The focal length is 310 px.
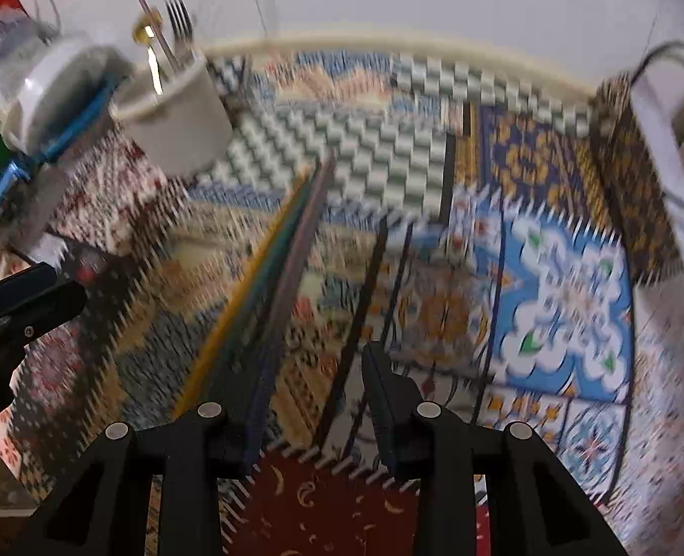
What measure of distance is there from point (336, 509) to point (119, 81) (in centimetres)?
58.1

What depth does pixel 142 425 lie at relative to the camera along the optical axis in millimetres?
167

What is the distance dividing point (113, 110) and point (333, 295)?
0.756 ft

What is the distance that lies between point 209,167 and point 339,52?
0.189m

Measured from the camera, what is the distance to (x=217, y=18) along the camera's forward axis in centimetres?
25.3

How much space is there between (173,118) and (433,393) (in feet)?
0.858

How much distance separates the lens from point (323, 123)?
10.11 inches

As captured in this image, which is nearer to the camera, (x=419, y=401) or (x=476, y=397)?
(x=419, y=401)

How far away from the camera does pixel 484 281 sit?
0.189 meters

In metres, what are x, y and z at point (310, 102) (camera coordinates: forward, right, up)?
(0.272, -0.028, 0.173)

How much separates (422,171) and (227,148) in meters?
0.175

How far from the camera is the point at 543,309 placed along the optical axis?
0.176m

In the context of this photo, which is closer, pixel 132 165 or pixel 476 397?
pixel 476 397

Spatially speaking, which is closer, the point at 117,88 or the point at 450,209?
the point at 450,209

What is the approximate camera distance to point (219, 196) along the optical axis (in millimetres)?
235

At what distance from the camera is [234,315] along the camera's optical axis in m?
0.191

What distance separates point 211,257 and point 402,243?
0.136m

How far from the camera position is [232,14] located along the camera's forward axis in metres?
0.248

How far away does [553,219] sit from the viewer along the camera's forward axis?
20.1 centimetres

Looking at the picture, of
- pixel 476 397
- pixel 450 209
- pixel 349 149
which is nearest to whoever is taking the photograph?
pixel 476 397

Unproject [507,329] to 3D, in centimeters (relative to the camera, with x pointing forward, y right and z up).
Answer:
(17.6, 10.5, -3.2)

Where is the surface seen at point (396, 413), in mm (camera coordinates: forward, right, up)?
(79, 15, -37)

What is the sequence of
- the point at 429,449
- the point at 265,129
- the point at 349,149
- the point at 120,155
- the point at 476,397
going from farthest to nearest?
1. the point at 120,155
2. the point at 265,129
3. the point at 349,149
4. the point at 476,397
5. the point at 429,449
